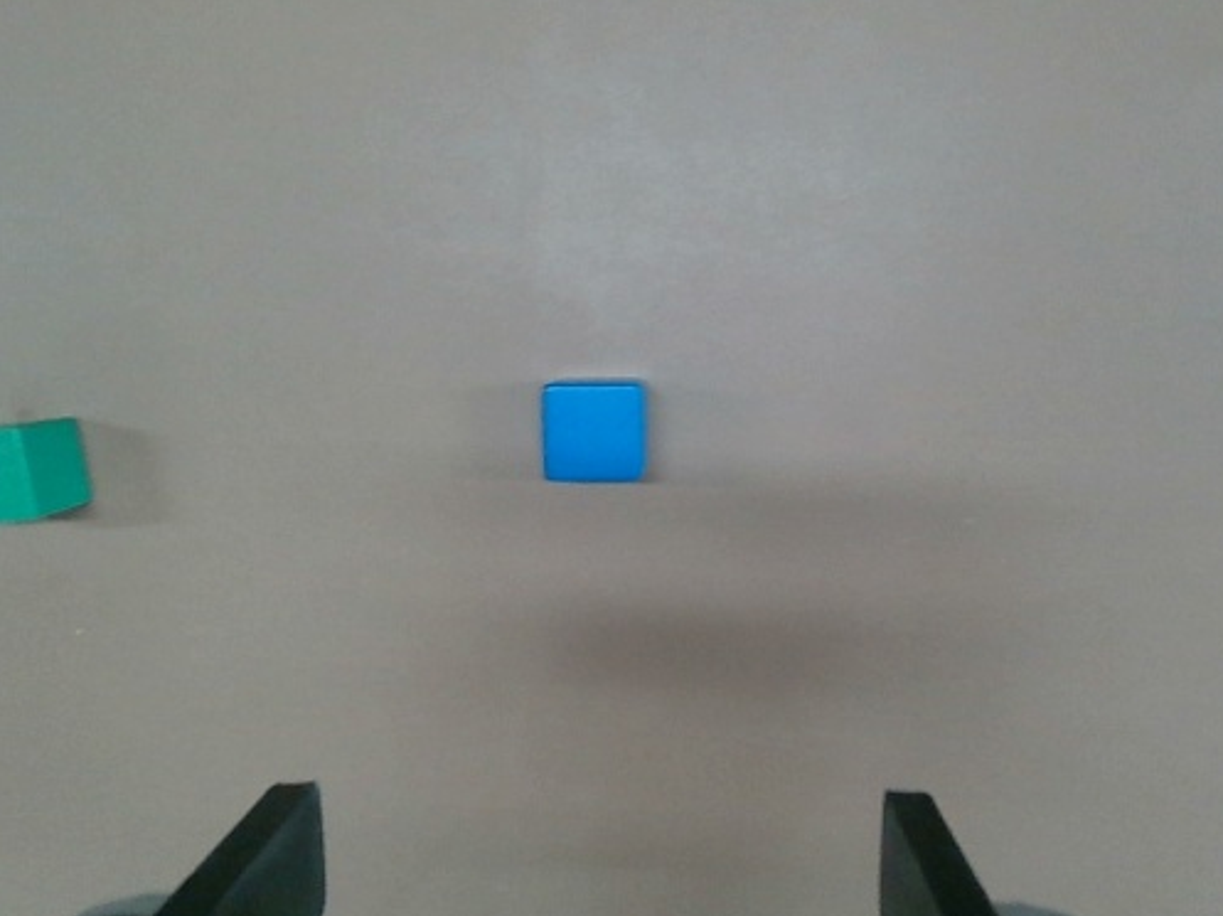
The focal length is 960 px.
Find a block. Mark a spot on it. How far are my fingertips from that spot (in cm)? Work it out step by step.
Where the fingertips would meet: pixel (610, 811), depth: about 16.4 cm
Block: pixel (13, 471), depth: about 49.0 cm
Ahead = object depth - fingertip depth = 49.0 - 16.4 = 32.6 cm
Right of the fingertips: about -33.2 cm
Down from the fingertips: about -5.6 cm
Straight-line distance = sqrt(ahead^2 + right^2 + down^2) = sqrt(32.6^2 + (-33.2)^2 + (-5.6)^2) = 46.9 cm
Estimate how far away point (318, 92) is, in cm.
50.4
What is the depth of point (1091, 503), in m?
0.527
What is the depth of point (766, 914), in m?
0.569
